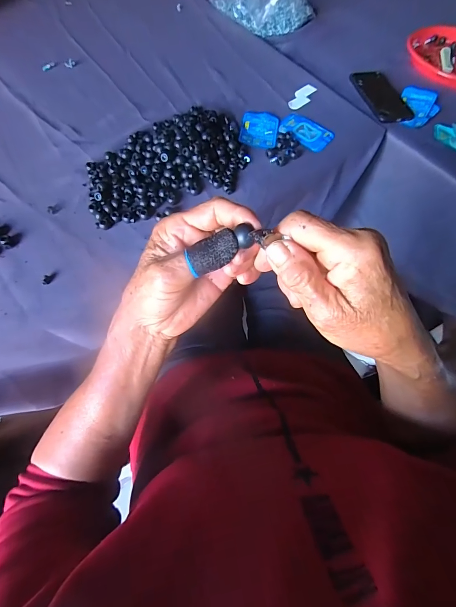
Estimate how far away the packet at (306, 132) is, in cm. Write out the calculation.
Edges: (282, 119), (327, 145)
Physical span ≈ 9.6 cm
Span in pixels = √((327 - 282)² + (145 - 119)²) = 52 px
Focal length ≈ 320 px
Distance from the camera = focal length × physical span / span in pixels = 320 × 9.6 / 52 = 59.1 cm
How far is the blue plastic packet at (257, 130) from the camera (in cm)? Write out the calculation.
Edges: (240, 131), (278, 131)
Physical span ≈ 6.9 cm
Span in pixels = 278 - 240 = 38 px
Distance from the camera = focal length × physical span / span in pixels = 320 × 6.9 / 38 = 58.1 cm
